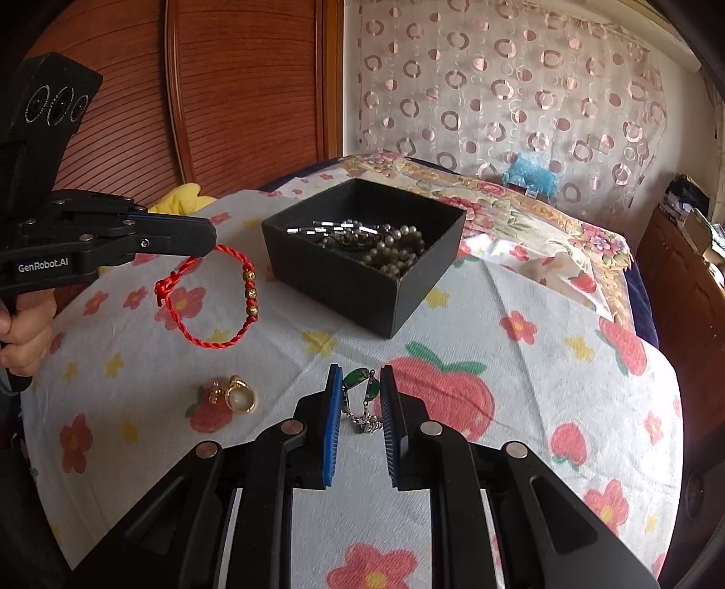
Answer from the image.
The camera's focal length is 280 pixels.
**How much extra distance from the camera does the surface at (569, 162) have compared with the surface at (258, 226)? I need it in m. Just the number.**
0.969

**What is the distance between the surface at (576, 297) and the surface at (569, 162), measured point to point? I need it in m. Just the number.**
1.514

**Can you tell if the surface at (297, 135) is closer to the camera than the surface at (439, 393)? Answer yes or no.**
no

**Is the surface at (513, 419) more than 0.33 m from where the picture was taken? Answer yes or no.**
no

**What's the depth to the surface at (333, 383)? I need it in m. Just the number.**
0.105

